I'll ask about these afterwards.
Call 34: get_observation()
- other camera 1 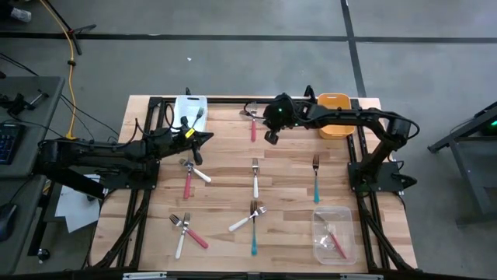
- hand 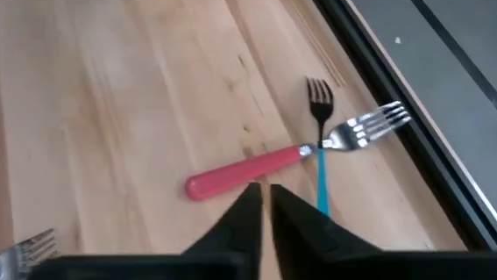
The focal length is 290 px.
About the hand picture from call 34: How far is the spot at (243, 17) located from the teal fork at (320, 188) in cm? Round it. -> Around 19 cm
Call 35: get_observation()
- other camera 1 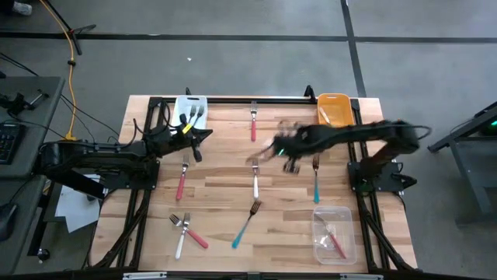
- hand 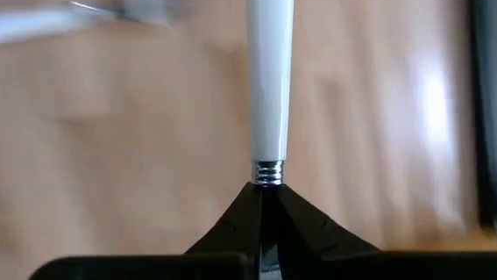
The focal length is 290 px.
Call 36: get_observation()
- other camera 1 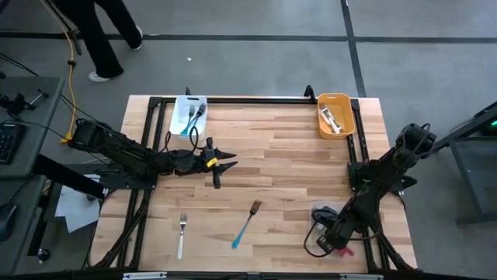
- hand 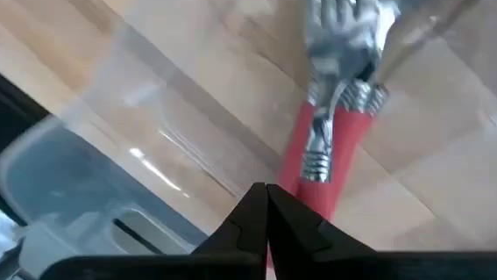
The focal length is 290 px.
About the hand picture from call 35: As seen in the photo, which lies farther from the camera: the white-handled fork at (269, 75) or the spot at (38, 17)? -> The spot at (38, 17)
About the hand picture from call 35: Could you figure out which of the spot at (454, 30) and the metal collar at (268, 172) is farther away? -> The spot at (454, 30)
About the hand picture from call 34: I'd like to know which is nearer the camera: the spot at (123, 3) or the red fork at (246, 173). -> The red fork at (246, 173)
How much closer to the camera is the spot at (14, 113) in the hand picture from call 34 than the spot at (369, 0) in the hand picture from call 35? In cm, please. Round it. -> 4 cm
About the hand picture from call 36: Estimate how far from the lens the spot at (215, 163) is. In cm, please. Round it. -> Around 18 cm
